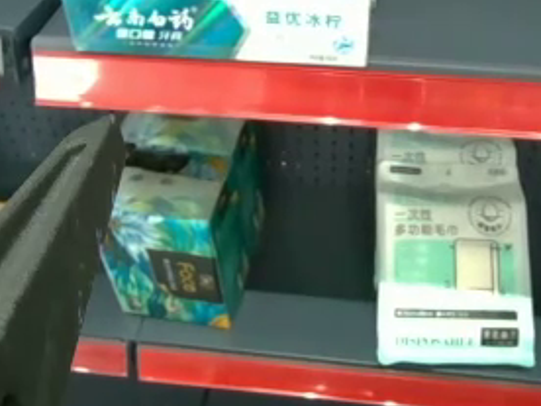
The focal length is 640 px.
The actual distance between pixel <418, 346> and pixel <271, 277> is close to 203 mm.
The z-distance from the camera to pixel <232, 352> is 720 mm.
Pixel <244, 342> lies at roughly 728 mm from the camera.
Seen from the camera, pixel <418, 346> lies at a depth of 686 mm.
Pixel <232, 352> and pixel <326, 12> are 429 mm apart.
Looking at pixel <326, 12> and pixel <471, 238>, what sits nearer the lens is pixel <326, 12>.
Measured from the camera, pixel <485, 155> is 763 mm away.
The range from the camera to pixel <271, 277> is 798 mm.
